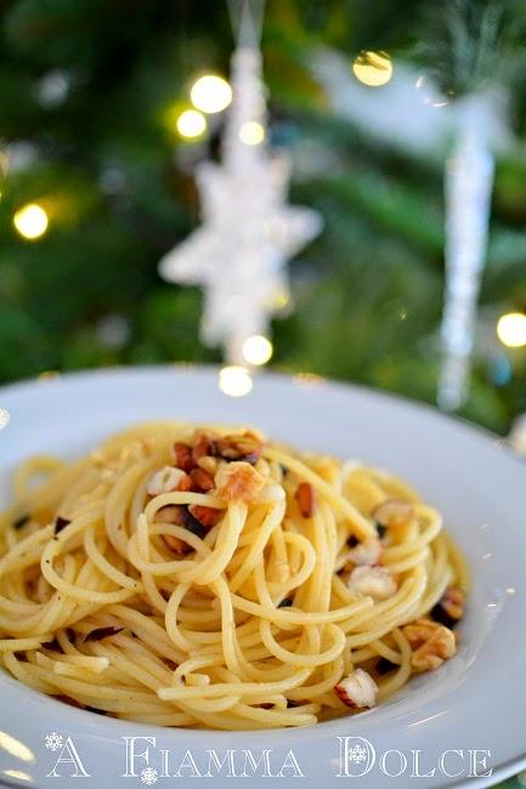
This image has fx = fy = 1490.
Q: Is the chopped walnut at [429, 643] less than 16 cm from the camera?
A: Nope
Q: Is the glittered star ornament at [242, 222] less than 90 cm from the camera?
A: Yep
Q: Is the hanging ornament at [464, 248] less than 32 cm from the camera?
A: Nope
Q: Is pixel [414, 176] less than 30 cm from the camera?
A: Nope
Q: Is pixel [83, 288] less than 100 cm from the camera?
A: Yep
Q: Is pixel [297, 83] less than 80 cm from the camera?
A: Yep
